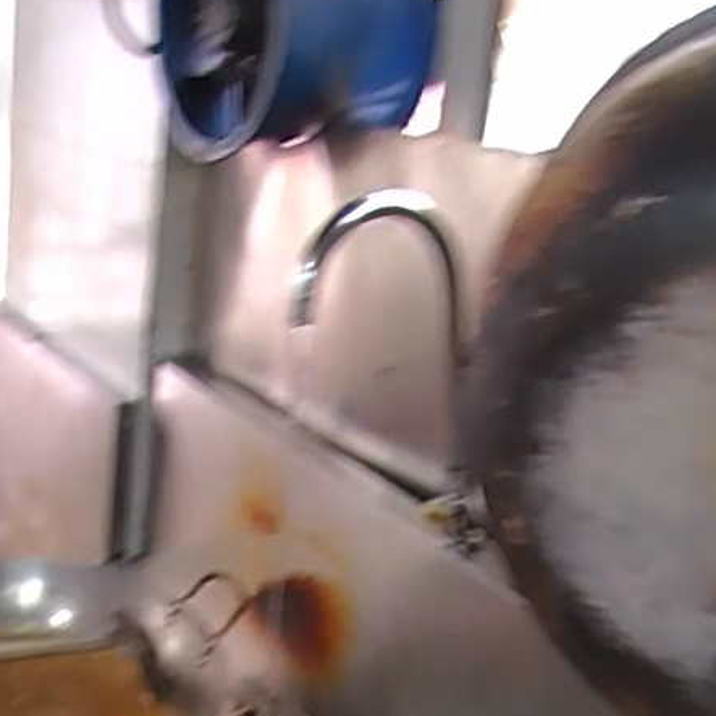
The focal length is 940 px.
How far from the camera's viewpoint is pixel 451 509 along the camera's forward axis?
0.97 meters

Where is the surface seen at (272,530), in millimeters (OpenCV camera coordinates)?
(-117, 235, 1281)

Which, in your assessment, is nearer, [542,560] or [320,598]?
[542,560]

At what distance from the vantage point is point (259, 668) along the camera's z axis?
4.093ft

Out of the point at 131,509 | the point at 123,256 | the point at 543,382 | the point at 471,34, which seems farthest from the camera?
the point at 123,256

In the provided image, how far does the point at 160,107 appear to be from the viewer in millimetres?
1477

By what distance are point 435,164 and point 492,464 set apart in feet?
1.71

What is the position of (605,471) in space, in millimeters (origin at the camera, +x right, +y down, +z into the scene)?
(147, 68, 577)

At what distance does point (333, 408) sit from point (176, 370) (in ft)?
1.06

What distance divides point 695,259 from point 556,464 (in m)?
0.15

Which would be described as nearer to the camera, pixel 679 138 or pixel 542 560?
pixel 679 138

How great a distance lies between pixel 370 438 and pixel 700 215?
0.77m

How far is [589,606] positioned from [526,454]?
10.5 cm

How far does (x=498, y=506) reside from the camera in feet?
2.15

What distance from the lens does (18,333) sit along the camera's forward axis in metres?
1.80

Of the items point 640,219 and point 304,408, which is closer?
point 640,219

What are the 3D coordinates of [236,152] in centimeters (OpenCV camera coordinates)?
(-16.1, -27.2, 124.1)

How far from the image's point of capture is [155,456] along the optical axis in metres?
1.58

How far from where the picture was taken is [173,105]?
4.624 ft

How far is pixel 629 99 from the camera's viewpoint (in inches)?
23.95

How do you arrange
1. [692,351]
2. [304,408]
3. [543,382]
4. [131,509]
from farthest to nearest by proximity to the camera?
[131,509] > [304,408] > [543,382] > [692,351]

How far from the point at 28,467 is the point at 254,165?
951mm

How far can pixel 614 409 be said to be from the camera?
0.57m
